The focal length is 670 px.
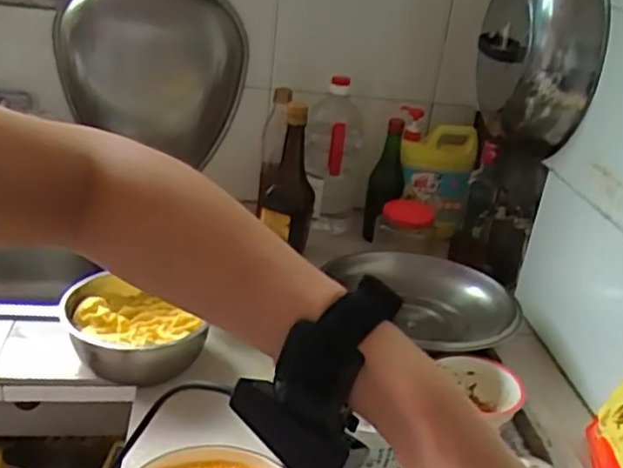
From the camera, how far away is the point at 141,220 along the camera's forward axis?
0.32 m

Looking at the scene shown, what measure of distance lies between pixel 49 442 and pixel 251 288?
153.6cm

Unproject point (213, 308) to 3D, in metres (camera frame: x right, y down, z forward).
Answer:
(-0.048, 0.037, 0.332)

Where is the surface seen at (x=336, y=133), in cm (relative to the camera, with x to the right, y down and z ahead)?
(4.5, -18.4, 123.2)

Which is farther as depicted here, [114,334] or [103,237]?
[114,334]

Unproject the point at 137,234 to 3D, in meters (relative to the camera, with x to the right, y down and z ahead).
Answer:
(-0.084, 0.000, 0.324)

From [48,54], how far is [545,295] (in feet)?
3.27

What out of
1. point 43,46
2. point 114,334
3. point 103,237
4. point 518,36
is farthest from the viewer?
point 43,46

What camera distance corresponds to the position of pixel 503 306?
1.00 m

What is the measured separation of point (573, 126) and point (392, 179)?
1.151 feet

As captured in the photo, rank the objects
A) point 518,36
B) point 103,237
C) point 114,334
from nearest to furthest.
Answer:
point 103,237 < point 114,334 < point 518,36

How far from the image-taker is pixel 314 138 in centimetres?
126.2

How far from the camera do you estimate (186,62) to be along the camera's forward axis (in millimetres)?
1272

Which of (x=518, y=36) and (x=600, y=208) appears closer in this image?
(x=600, y=208)

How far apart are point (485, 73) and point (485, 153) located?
13.1 centimetres

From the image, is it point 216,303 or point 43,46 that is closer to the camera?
point 216,303

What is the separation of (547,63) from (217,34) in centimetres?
56.9

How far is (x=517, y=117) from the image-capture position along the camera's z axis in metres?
1.11

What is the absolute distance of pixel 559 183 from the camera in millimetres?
1038

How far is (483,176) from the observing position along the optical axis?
116.9 centimetres

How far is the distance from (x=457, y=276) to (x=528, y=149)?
0.24 metres

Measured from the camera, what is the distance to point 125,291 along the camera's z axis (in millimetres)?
966

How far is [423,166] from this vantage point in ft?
4.36
